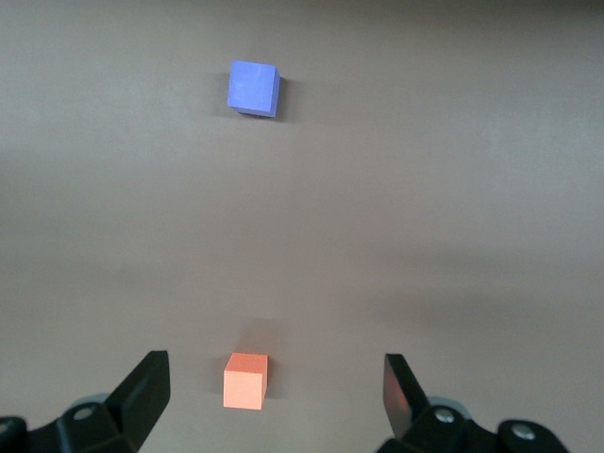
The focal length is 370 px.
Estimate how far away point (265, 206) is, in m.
0.577
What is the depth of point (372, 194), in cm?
56.9
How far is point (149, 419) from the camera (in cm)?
12.9
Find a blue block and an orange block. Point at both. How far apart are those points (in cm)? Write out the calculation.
Blue block: pixel (255, 80), depth ≈ 48.9 cm
Orange block: pixel (246, 372), depth ≈ 57.0 cm
Difference across the image ≈ 42.5 cm
Depth difference = 57.0 - 48.9 = 8.1 cm
Straight-line distance = sqrt(difference across the image^2 + depth difference^2) = sqrt(42.5^2 + 8.1^2) = 43.3 cm
